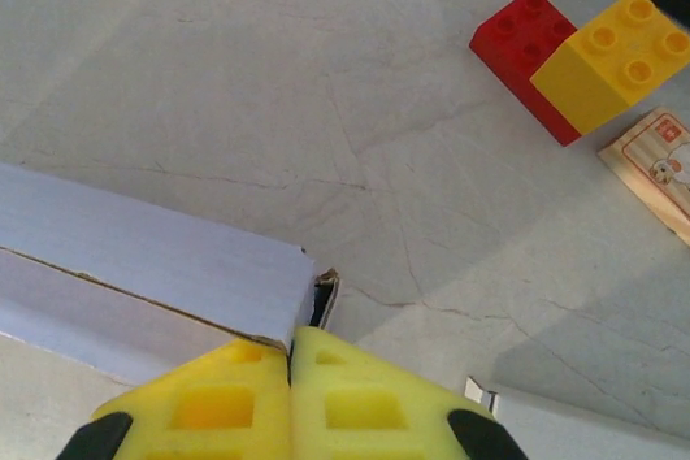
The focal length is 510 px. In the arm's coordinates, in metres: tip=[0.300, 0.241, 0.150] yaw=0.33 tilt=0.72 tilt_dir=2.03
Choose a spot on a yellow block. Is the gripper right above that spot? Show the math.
Yellow block: at (628, 50)
Spot straight below the gripper: (322, 323)
Gap right in the image: about 0.111 m
Gap up in the image: about 0.093 m
Image right, in the arm's axes = (cos(yaw), sin(yaw)) = (cos(0.33), sin(0.33)) = (0.946, 0.324)
Image up, in the arm's axes = (-sin(yaw), cos(yaw)) = (-0.324, 0.946)
Move = gap right * image right + gap up * image up = 0.111 * (0.946, 0.324) + 0.093 * (-0.324, 0.946) = (0.075, 0.124) m
New position = tip + move = (0.300, 0.241) + (0.075, 0.124) = (0.375, 0.365) m
Distance to move = sqrt(0.075^2 + 0.124^2) = 0.145 m
Lined up (within 0.02 m)? 0.145 >= 0.02, so no
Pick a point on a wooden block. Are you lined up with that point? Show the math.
Wooden block: at (656, 157)
Spot straight below the gripper: (322, 323)
Gap right in the image: about 0.140 m
Gap up in the image: about 0.065 m
Image right, in the arm's axes = (cos(yaw), sin(yaw)) = (cos(0.33), sin(0.33)) = (0.946, 0.324)
Image up, in the arm's axes = (-sin(yaw), cos(yaw)) = (-0.324, 0.946)
Move = gap right * image right + gap up * image up = 0.140 * (0.946, 0.324) + 0.065 * (-0.324, 0.946) = (0.111, 0.107) m
New position = tip + move = (0.300, 0.241) + (0.111, 0.107) = (0.411, 0.348) m
Distance to move = sqrt(0.111^2 + 0.107^2) = 0.154 m
Lined up (within 0.02 m)? 0.154 >= 0.02, so no
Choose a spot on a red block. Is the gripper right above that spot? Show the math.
Red block: at (517, 39)
Spot straight below the gripper: (322, 323)
Gap right in the image: about 0.089 m
Gap up in the image: about 0.118 m
Image right, in the arm's axes = (cos(yaw), sin(yaw)) = (cos(0.33), sin(0.33)) = (0.946, 0.324)
Image up, in the arm's axes = (-sin(yaw), cos(yaw)) = (-0.324, 0.946)
Move = gap right * image right + gap up * image up = 0.089 * (0.946, 0.324) + 0.118 * (-0.324, 0.946) = (0.046, 0.140) m
New position = tip + move = (0.300, 0.241) + (0.046, 0.140) = (0.346, 0.381) m
Distance to move = sqrt(0.046^2 + 0.140^2) = 0.147 m
Lined up (within 0.02 m)? 0.147 >= 0.02, so no
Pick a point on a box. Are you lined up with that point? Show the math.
Box: at (567, 439)
Spot straight below the gripper: (322, 323)
Gap right in the image: about 0.088 m
Gap up in the image: about -0.040 m
Image right, in the arm's axes = (cos(yaw), sin(yaw)) = (cos(0.33), sin(0.33)) = (0.946, 0.324)
Image up, in the arm's axes = (-sin(yaw), cos(yaw)) = (-0.324, 0.946)
Move = gap right * image right + gap up * image up = 0.088 * (0.946, 0.324) + (-0.040) * (-0.324, 0.946) = (0.096, -0.009) m
New position = tip + move = (0.300, 0.241) + (0.096, -0.009) = (0.396, 0.232) m
Distance to move = sqrt(0.096^2 + (-0.009)^2) = 0.096 m
Lined up (within 0.02 m)? 0.096 >= 0.02, so no
